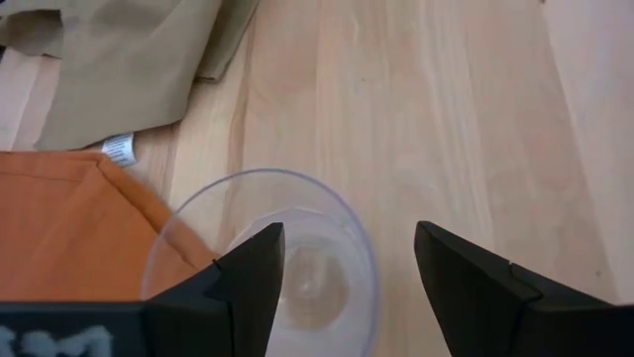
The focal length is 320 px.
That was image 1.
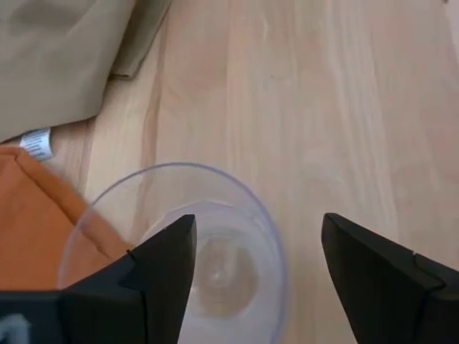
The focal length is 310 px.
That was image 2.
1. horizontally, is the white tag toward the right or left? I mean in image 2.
Left
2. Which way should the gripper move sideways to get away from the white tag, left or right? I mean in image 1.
Right
